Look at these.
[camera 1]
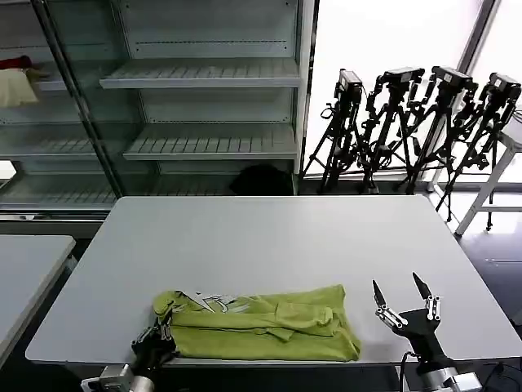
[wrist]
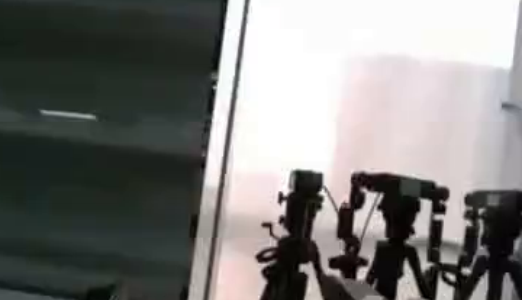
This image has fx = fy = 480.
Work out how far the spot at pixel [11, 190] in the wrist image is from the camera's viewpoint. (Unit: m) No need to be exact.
1.5 m

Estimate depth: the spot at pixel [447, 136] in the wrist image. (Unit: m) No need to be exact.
1.7 m

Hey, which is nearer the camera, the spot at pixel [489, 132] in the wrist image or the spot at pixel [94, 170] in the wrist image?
The spot at pixel [94, 170] in the wrist image

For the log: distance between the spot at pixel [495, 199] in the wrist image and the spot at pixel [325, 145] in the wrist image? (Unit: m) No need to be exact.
0.6 m

